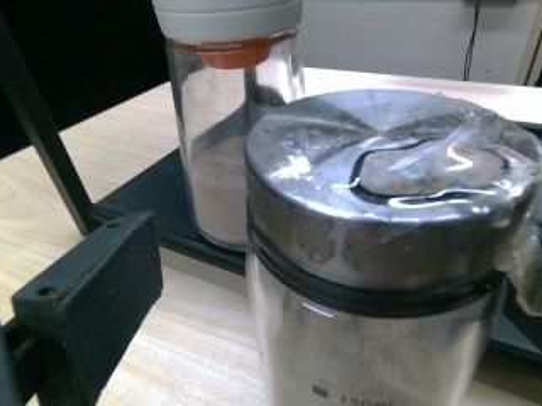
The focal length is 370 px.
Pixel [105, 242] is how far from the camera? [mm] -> Roughly 80 mm
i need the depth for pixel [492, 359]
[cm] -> Roughly 14.5 cm
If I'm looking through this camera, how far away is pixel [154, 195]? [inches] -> Roughly 9.6 in
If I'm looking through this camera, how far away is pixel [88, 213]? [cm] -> Roughly 22.9 cm
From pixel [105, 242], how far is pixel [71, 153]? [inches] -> Roughly 12.0 in
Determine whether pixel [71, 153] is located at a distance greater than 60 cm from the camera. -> Nope
